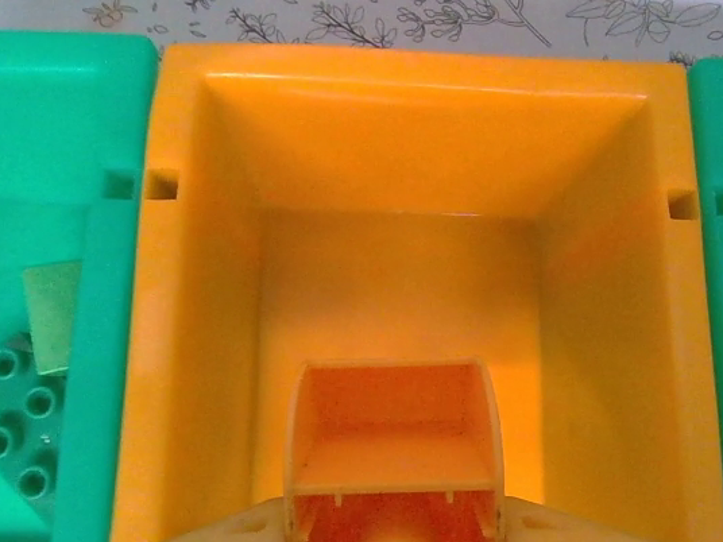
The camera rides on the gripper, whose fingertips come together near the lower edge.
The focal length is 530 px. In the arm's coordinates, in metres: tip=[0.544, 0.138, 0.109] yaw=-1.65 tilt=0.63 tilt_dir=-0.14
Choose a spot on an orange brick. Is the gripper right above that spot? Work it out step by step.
Orange brick: at (391, 459)
Where the gripper would land: (395, 523)
Error right in the image: about 0.000 m
Error up in the image: about 0.012 m
Image right, in the arm's axes = (cos(yaw), sin(yaw)) = (cos(-1.65), sin(-1.65)) = (-0.079, -0.997)
Image up, in the arm's axes = (-sin(yaw), cos(yaw)) = (0.997, -0.079)
Move = error right * image right + error up * image up = 0.000 * (-0.079, -0.997) + 0.012 * (0.997, -0.079) = (0.012, -0.001) m
Goal = tip + move = (0.544, 0.138) + (0.012, -0.001) = (0.556, 0.137) m
Length of the move = sqrt(0.012^2 + (-0.001)^2) = 0.012 m
Lined up (within 0.02 m)? 0.012 < 0.02, so yes
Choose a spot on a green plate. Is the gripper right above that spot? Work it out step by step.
Green plate: at (7, 418)
Where the gripper would land: (395, 523)
Error right in the image: about -0.111 m
Error up in the image: about 0.021 m
Image right, in the arm's axes = (cos(yaw), sin(yaw)) = (cos(-1.65), sin(-1.65)) = (-0.079, -0.997)
Image up, in the arm's axes = (-sin(yaw), cos(yaw)) = (0.997, -0.079)
Move = error right * image right + error up * image up = -0.111 * (-0.079, -0.997) + 0.021 * (0.997, -0.079) = (0.030, 0.109) m
Goal = tip + move = (0.544, 0.138) + (0.030, 0.109) = (0.574, 0.247) m
Length of the move = sqrt(0.030^2 + 0.109^2) = 0.113 m
Lined up (within 0.02 m)? 0.113 >= 0.02, so no
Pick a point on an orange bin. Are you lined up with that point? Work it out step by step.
Orange bin: at (412, 81)
Where the gripper would land: (395, 523)
Error right in the image: about 0.007 m
Error up in the image: about 0.093 m
Image right, in the arm's axes = (cos(yaw), sin(yaw)) = (cos(-1.65), sin(-1.65)) = (-0.079, -0.997)
Image up, in the arm's axes = (-sin(yaw), cos(yaw)) = (0.997, -0.079)
Move = error right * image right + error up * image up = 0.007 * (-0.079, -0.997) + 0.093 * (0.997, -0.079) = (0.092, -0.014) m
Goal = tip + move = (0.544, 0.138) + (0.092, -0.014) = (0.636, 0.124) m
Length of the move = sqrt(0.092^2 + (-0.014)^2) = 0.093 m
Lined up (within 0.02 m)? 0.093 >= 0.02, so no
